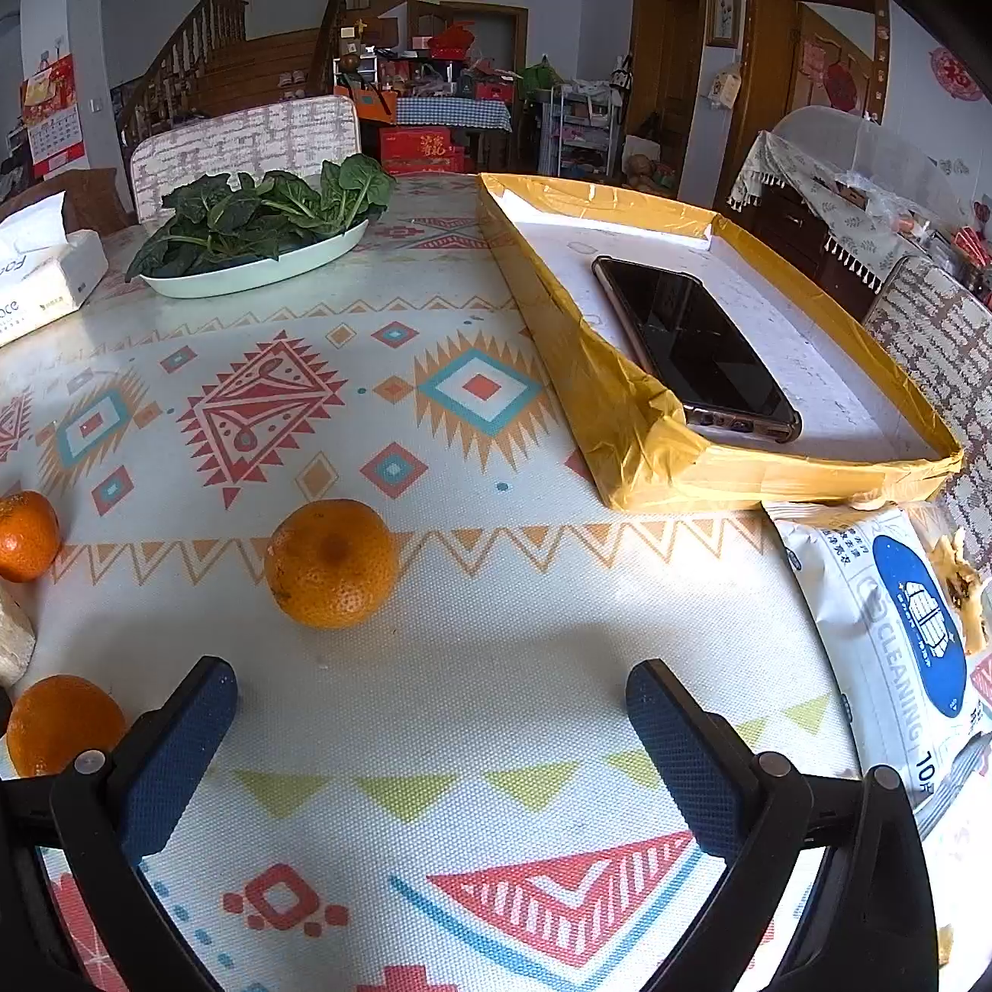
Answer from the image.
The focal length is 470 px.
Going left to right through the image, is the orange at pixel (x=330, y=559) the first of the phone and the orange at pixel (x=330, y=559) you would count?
yes
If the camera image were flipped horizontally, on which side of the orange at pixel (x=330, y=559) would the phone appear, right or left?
left
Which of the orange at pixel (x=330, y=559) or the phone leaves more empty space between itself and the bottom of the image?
the phone
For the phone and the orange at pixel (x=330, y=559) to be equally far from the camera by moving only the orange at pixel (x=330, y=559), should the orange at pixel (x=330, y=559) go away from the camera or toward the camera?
away from the camera
